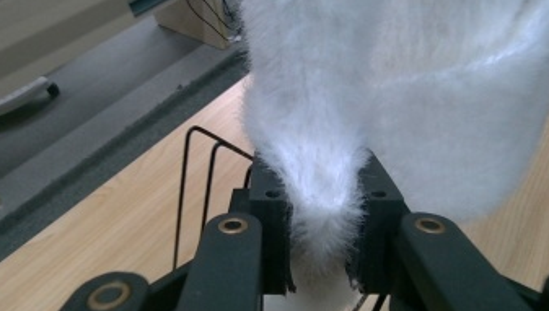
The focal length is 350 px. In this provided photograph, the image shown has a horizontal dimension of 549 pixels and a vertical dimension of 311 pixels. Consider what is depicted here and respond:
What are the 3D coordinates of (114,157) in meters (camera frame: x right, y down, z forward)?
(-0.602, 0.006, 1.330)

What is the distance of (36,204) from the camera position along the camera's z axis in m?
1.230

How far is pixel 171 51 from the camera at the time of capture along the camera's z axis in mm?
1773

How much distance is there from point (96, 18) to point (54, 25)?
14.4 centimetres

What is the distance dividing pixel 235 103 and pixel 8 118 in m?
1.549

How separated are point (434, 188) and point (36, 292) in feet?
1.338

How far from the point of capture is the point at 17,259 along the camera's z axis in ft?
1.304

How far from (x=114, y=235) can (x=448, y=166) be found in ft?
1.231

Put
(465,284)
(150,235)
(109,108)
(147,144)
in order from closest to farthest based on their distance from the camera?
(465,284) < (150,235) < (147,144) < (109,108)

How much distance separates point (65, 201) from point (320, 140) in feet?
4.471

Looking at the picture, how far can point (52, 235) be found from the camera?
0.413 m

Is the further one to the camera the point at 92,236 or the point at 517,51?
the point at 92,236

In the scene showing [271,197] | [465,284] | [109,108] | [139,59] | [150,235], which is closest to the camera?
[465,284]

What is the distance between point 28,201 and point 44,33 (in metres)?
0.579

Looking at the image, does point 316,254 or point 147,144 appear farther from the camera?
point 147,144

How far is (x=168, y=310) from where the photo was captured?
0.215 feet

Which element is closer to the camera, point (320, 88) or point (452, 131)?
point (320, 88)

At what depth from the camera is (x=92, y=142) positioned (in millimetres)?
1396

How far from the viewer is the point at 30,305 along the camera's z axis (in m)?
0.359

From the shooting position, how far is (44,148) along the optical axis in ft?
4.603

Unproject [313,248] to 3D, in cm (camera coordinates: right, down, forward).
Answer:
(0.9, 2.2, 8.4)

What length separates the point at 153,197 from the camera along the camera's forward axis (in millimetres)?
431

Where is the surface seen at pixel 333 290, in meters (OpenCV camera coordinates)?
(0.015, 0.035, 0.093)
